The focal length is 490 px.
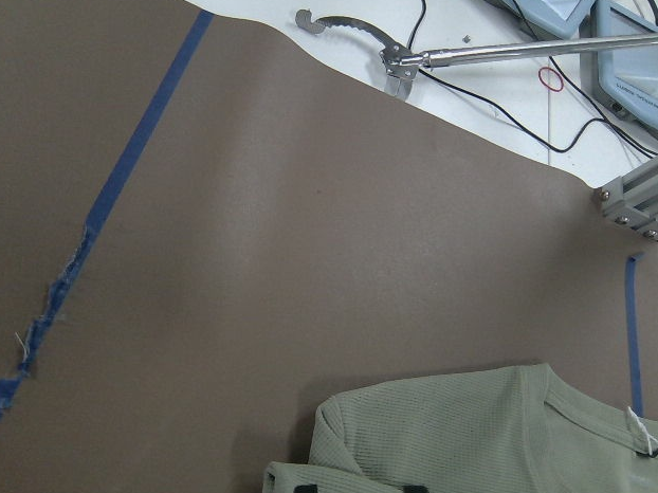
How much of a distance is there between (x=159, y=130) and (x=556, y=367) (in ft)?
1.049

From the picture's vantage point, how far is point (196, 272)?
0.288 meters

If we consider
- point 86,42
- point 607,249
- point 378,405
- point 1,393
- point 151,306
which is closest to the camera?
point 1,393

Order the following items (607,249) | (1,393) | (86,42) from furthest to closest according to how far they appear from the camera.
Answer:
(607,249) > (86,42) > (1,393)

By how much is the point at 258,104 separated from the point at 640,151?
0.586 m

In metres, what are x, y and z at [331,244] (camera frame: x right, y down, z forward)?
(0.002, -0.001, 0.328)

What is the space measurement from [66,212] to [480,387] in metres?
0.276

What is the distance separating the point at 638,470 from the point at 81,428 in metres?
0.359

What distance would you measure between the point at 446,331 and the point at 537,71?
0.499m

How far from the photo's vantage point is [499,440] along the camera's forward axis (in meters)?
0.312

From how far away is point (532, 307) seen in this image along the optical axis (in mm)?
368

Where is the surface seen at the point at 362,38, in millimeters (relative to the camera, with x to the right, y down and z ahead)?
(39, -241, 572)

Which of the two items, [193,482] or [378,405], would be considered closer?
[193,482]

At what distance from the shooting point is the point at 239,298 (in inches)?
11.46

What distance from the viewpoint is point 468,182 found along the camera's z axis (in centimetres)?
39.6

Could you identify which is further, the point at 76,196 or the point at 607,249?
the point at 607,249

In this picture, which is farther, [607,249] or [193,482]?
[607,249]

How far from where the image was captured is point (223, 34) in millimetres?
368

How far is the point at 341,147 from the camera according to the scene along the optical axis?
364 mm

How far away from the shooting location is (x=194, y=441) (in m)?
0.252

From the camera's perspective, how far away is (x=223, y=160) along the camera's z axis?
0.325 meters

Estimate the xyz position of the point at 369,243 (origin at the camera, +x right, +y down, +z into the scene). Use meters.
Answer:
(0.028, -0.002, 0.339)

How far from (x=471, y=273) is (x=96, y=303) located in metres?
0.248
